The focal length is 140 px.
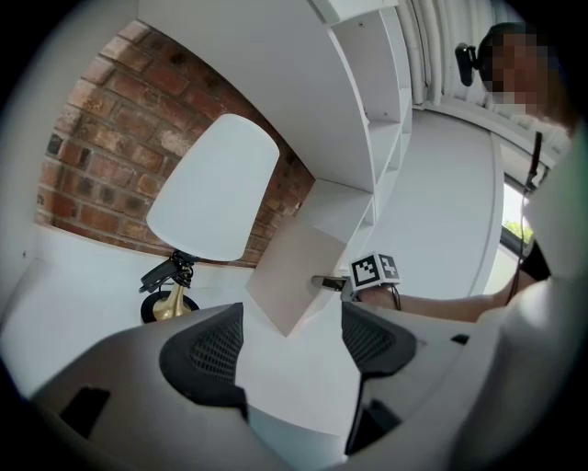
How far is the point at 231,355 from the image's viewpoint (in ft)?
0.211

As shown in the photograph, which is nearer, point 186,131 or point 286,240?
point 186,131

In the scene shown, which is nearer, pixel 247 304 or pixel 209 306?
pixel 209 306

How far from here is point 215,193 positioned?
0.139 m

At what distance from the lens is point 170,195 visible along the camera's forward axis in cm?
12.3

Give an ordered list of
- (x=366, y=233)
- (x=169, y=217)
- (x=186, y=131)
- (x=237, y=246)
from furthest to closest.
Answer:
(x=366, y=233), (x=186, y=131), (x=237, y=246), (x=169, y=217)

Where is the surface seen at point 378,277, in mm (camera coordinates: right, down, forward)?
(156, 77, 224)

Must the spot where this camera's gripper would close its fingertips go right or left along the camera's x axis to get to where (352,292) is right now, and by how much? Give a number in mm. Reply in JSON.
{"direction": "right", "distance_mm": 111}

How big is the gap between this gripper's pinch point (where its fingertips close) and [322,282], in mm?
242

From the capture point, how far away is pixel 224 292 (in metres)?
0.403

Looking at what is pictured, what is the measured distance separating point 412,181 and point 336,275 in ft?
3.398

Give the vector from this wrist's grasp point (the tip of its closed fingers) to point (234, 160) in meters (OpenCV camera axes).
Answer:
(-0.075, -0.140, 0.032)

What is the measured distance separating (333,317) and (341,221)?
497 millimetres

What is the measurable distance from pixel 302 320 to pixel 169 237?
1.252 ft

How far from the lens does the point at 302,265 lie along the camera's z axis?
0.391 meters

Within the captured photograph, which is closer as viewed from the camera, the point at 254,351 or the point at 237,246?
the point at 237,246

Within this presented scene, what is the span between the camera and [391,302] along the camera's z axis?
0.211m

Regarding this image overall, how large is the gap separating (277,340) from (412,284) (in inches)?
34.50

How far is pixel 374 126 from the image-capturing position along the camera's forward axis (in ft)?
1.334

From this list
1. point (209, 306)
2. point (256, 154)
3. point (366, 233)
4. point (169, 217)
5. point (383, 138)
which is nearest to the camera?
point (169, 217)

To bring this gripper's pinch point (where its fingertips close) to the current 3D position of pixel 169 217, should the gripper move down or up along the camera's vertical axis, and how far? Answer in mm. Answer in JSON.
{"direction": "up", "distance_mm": 73}

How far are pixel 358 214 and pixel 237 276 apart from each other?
0.445 meters

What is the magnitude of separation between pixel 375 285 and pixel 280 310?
0.283 m

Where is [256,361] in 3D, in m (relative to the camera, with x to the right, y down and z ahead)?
(-0.082, 0.285, 0.242)

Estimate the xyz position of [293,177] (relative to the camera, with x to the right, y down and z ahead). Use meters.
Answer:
(0.001, -0.236, 0.538)

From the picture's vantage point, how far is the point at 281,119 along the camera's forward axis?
0.277m

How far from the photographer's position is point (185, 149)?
0.252m
